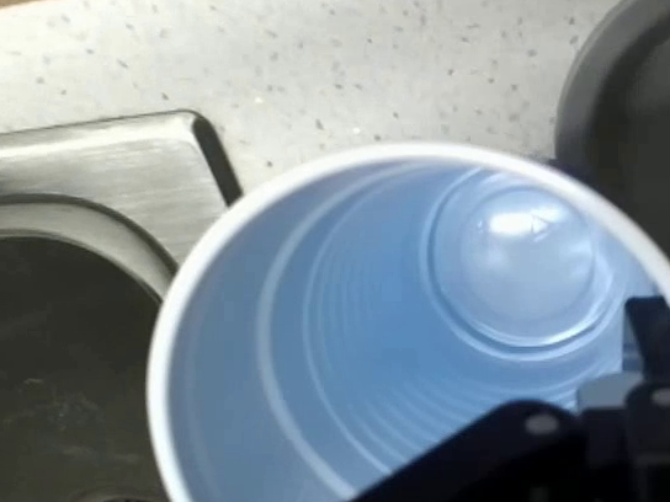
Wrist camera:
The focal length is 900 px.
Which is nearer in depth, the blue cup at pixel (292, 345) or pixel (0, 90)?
the blue cup at pixel (292, 345)
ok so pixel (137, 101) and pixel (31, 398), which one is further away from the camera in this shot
pixel (31, 398)
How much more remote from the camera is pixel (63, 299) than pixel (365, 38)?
250 mm
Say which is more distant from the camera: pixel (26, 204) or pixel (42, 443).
pixel (42, 443)
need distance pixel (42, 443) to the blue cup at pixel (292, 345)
444 mm
